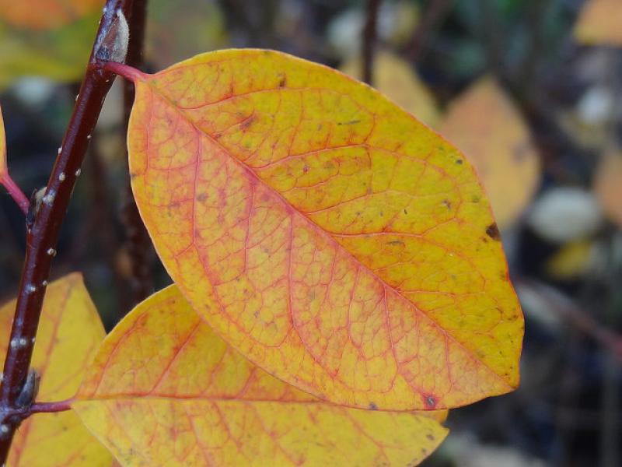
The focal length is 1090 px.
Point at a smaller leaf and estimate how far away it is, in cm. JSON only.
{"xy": [495, 146], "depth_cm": 27.1}
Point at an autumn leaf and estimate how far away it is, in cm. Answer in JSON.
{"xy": [323, 230], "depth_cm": 15.8}
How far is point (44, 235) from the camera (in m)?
0.158
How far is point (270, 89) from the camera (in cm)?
15.6
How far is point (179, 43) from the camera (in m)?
0.275
